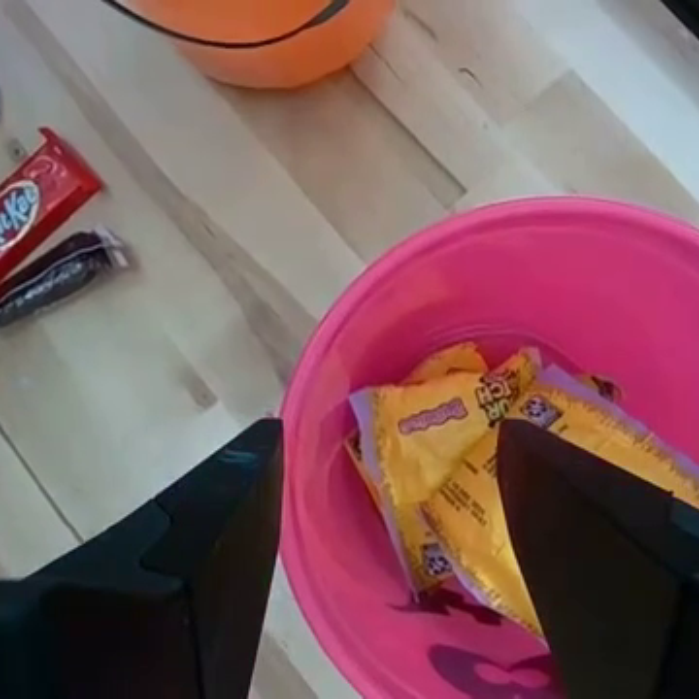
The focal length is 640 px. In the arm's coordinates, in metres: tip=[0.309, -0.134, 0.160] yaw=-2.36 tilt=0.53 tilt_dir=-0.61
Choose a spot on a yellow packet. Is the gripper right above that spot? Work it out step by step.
Yellow packet: at (430, 418)
Where the gripper would land: (410, 450)
Gap right in the image ≈ 0.006 m
Gap up in the image ≈ 0.011 m
Image right, in the arm's axes = (cos(yaw), sin(yaw)) = (cos(-2.36), sin(-2.36)) = (-0.710, -0.704)
Image up, in the arm's axes = (-sin(yaw), cos(yaw)) = (0.704, -0.710)
Move = gap right × image right + gap up × image up = 0.006 × (-0.710, -0.704) + 0.011 × (0.704, -0.710) = (0.003, -0.012) m
Goal = tip + move = (0.309, -0.134) + (0.003, -0.012) = (0.312, -0.146) m
Distance to move = √(0.003² + (-0.012)²) = 0.012 m
Lined up (within 0.02 m)? 0.012 < 0.02, so yes
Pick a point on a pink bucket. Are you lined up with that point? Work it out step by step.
Pink bucket: at (585, 278)
Where the gripper would land: (410, 450)
Gap right in the image ≈ 0.054 m
Gap up in the image ≈ 0.053 m
Image right, in the arm's axes = (cos(yaw), sin(yaw)) = (cos(-2.36), sin(-2.36)) = (-0.710, -0.704)
Image up, in the arm's axes = (-sin(yaw), cos(yaw)) = (0.704, -0.710)
Move = gap right × image right + gap up × image up = 0.054 × (-0.710, -0.704) + 0.053 × (0.704, -0.710) = (-0.001, -0.076) m
Goal = tip + move = (0.309, -0.134) + (-0.001, -0.076) = (0.308, -0.210) m
Distance to move = √((-0.001)² + (-0.076)²) = 0.076 m
Lined up (within 0.02 m)? 0.076 ≥ 0.02, so no
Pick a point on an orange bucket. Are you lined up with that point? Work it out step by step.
Orange bucket: at (257, 41)
Where the gripper would land: (410, 450)
Gap right in the image ≈ -0.049 m
Gap up in the image ≈ 0.131 m
Image right, in the arm's axes = (cos(yaw), sin(yaw)) = (cos(-2.36), sin(-2.36)) = (-0.710, -0.704)
Image up, in the arm's axes = (-sin(yaw), cos(yaw)) = (0.704, -0.710)
Move = gap right × image right + gap up × image up = -0.049 × (-0.710, -0.704) + 0.131 × (0.704, -0.710) = (0.127, -0.059) m
Goal = tip + move = (0.309, -0.134) + (0.127, -0.059) = (0.436, -0.193) m
Distance to move = √(0.127² + (-0.059)²) = 0.140 m
Lined up (within 0.02 m)? 0.140 ≥ 0.02, so no
